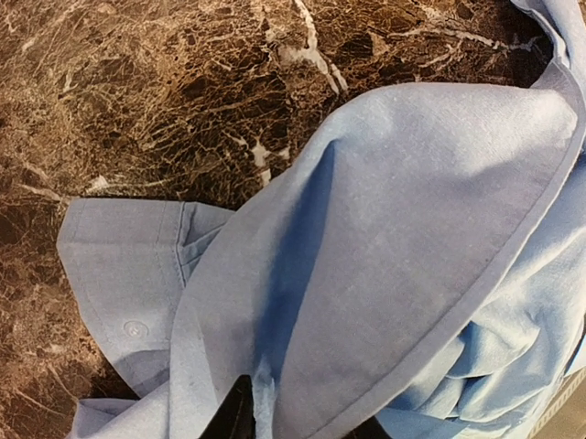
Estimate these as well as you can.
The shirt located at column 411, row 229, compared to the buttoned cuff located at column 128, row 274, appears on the right side in the image.
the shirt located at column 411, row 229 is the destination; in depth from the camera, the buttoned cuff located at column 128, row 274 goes closer
